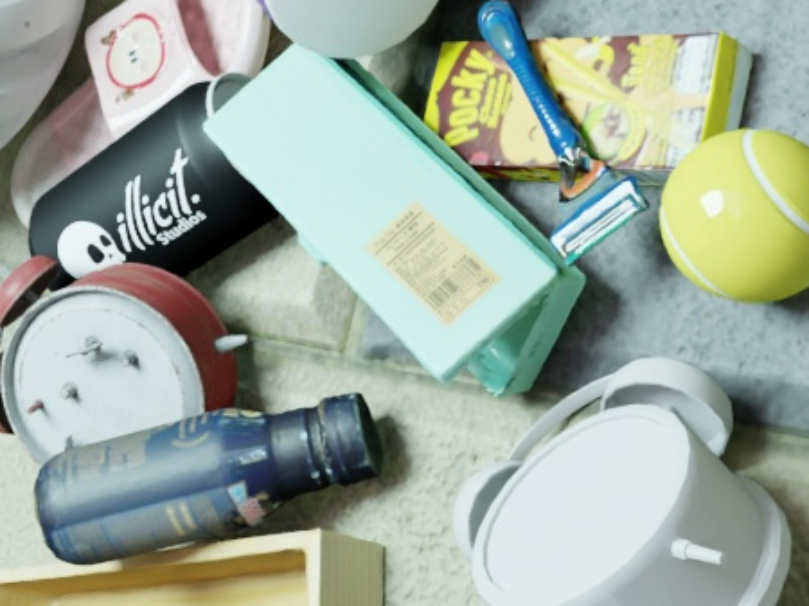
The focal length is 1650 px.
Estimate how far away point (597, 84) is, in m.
0.70
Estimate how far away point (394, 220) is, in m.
0.69
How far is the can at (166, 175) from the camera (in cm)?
86.5
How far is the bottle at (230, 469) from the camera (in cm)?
76.4
